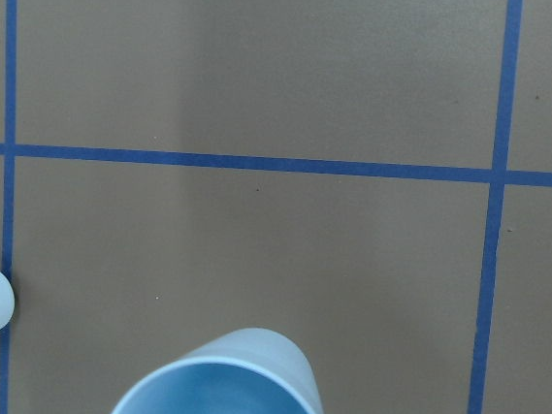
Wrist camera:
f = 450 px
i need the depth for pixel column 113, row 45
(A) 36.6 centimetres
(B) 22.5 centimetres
(A)
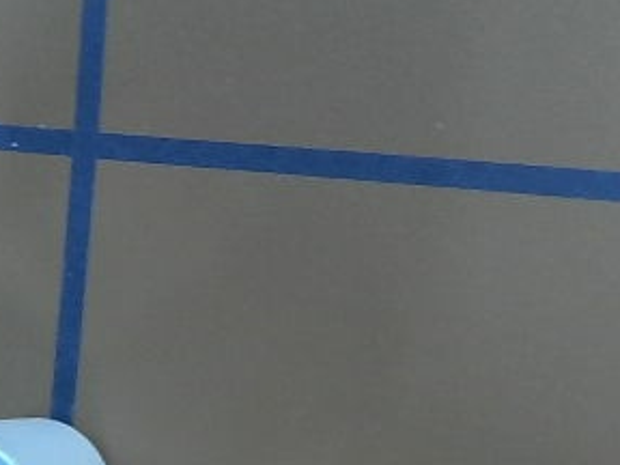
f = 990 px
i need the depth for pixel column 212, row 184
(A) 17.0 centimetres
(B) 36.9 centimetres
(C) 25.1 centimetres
(B)
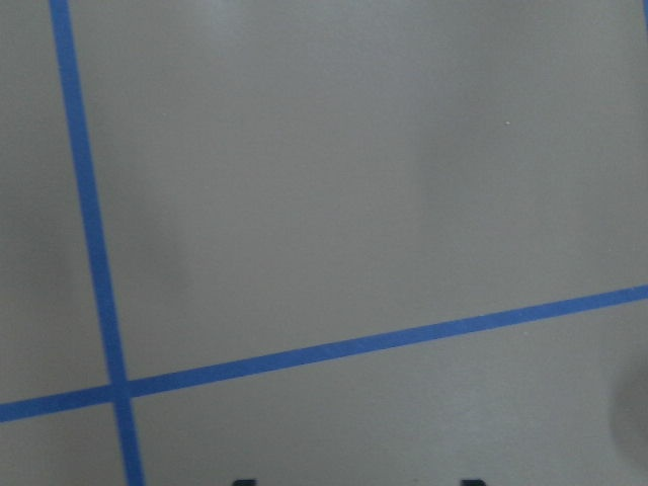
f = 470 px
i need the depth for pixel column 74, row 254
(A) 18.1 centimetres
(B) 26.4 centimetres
(B)
